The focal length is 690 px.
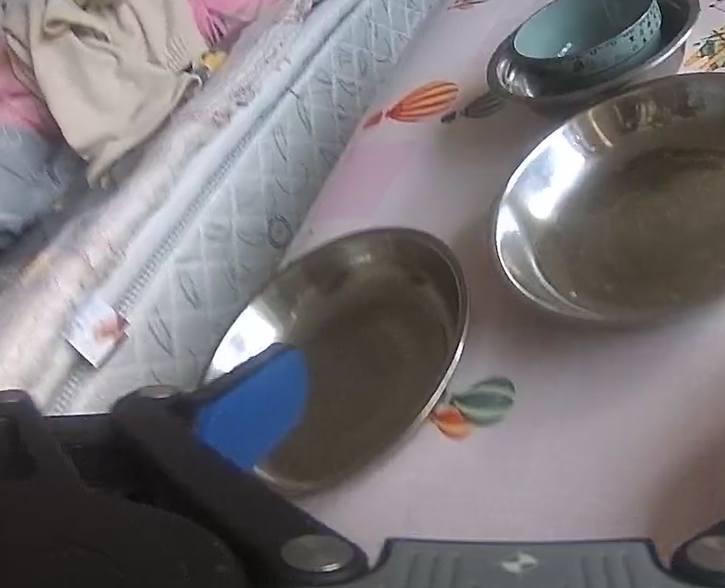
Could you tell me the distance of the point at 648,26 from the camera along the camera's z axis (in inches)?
16.66

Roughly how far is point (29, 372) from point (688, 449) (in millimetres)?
598

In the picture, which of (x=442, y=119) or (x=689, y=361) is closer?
(x=689, y=361)

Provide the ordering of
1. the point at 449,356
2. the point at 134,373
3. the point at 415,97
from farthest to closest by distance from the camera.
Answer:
the point at 134,373 > the point at 415,97 > the point at 449,356

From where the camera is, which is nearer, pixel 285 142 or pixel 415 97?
pixel 415 97

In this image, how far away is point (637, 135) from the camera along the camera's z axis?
41.0 cm

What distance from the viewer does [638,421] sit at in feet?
0.992

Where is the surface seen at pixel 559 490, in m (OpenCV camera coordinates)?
(0.087, 0.094, 0.304)

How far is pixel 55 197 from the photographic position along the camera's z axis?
1115 mm

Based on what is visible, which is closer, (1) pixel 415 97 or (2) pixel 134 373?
(1) pixel 415 97

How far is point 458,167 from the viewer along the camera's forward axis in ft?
1.732

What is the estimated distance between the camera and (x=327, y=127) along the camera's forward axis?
1013 millimetres

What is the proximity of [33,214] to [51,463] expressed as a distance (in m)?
1.143

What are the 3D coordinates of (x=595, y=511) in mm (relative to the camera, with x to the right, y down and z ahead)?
(99, 100, 286)

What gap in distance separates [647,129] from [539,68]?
3.76 inches

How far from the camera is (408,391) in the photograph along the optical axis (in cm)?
39.4

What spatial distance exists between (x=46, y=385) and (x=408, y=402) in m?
0.453

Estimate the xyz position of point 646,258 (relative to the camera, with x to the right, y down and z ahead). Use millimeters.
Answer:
(157, -18, 360)

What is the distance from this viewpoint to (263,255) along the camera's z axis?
0.905m

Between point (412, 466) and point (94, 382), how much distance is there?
46.6 centimetres

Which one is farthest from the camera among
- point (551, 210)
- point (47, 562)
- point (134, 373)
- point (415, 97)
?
point (134, 373)

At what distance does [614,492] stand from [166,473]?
25.6 centimetres

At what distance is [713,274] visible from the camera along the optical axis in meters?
0.323
